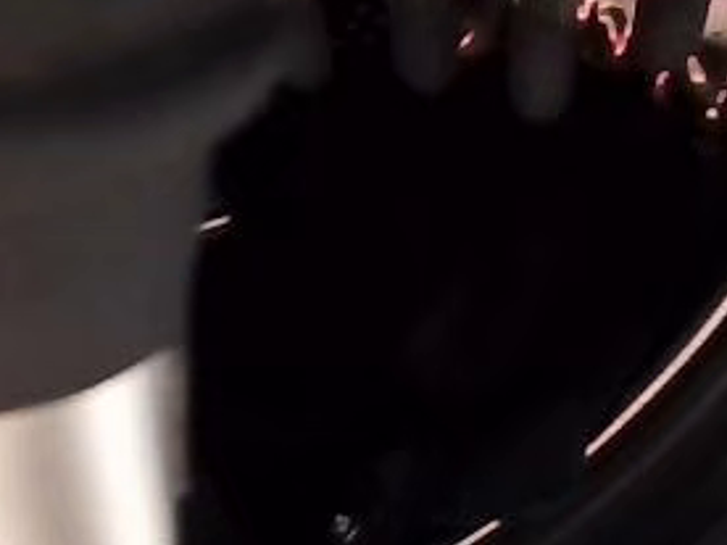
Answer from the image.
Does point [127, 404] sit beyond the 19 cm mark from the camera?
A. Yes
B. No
B.
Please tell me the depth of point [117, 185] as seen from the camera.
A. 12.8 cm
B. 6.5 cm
B.
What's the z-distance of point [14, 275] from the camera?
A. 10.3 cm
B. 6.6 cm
B.
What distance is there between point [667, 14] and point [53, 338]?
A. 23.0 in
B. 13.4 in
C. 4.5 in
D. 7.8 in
C.
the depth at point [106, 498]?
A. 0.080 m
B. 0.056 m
A.
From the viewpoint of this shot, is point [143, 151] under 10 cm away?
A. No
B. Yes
B.
